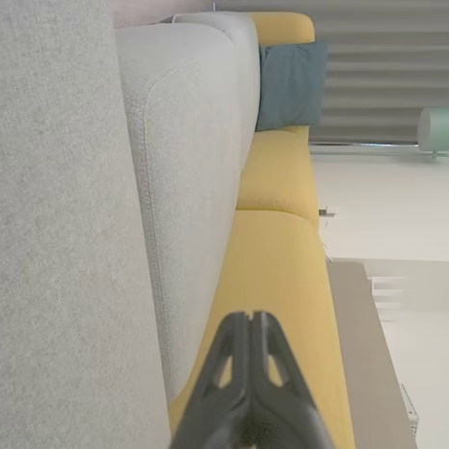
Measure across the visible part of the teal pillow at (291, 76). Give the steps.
Actual size ≈ 43.3 cm
Edges: (290, 124), (293, 44)
Apparent size = sqrt((293 - 290)^2 + (124 - 44)^2) = 80 px
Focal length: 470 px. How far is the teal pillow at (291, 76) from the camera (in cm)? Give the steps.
Depth = focal length * actual size / apparent size = 470 * 43.3 / 80 = 254.4 cm
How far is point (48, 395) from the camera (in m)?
0.250
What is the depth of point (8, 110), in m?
0.211
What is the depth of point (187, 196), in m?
0.714
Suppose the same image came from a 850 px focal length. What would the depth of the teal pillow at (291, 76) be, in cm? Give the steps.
Depth = focal length * actual size / apparent size = 850 * 43.3 / 80 = 460.1 cm
